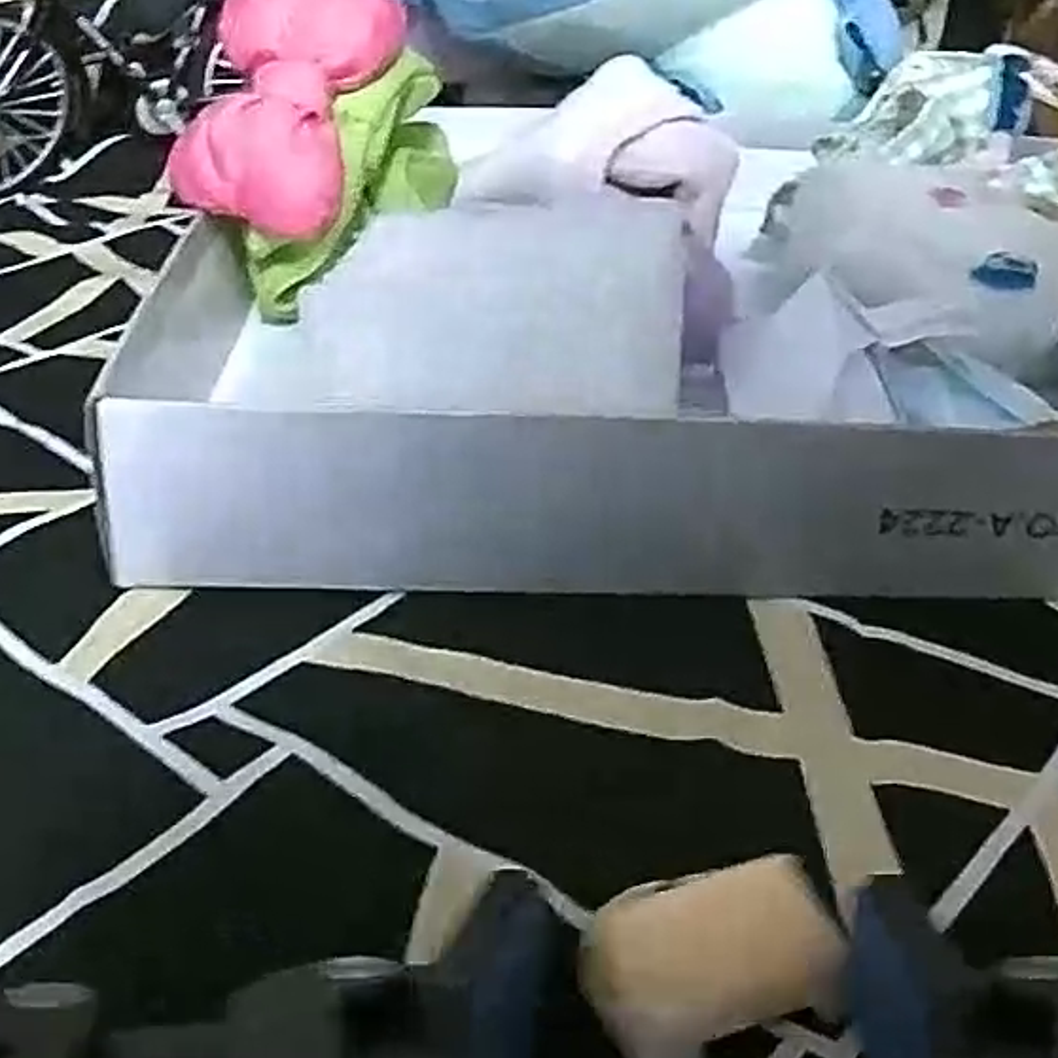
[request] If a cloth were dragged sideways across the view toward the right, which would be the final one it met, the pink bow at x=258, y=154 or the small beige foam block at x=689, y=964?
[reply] the small beige foam block
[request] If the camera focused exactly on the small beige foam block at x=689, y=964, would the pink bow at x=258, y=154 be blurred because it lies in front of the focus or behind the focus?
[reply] behind the focus
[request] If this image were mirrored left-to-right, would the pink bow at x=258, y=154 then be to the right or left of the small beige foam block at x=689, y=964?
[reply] right
